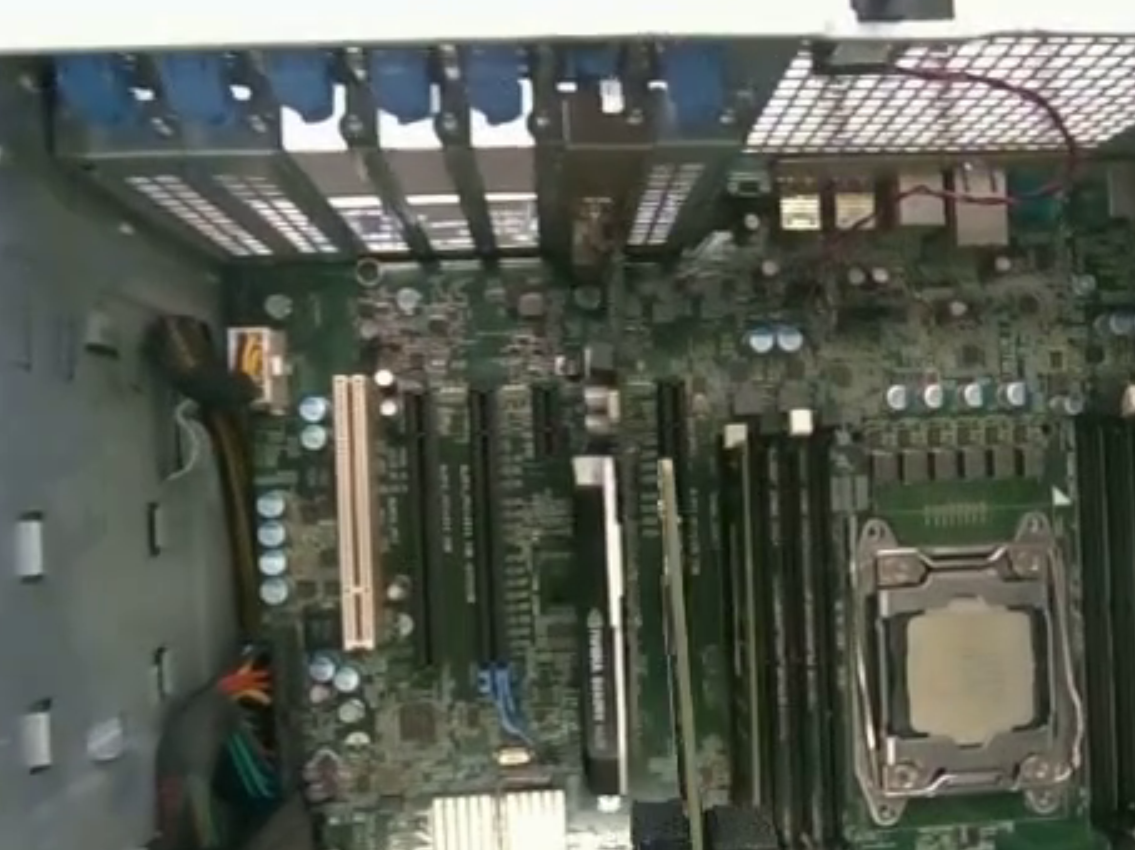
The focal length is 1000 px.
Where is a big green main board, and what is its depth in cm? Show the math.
Location: (466, 708)
Edge pixels: (277, 650), (1100, 605)
Apparent span = sqrt((1100 - 277)**2 + (650 - 605)**2) = 824 px
Real span ~ 27.2 cm
Distance = focal length * real span / apparent span = 1000 * 27.2 / 824 = 33.0 cm
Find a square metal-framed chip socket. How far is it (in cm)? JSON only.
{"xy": [963, 666], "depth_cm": 32.8}
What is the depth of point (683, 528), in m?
0.326
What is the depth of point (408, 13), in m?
0.173
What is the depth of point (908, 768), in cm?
32.7
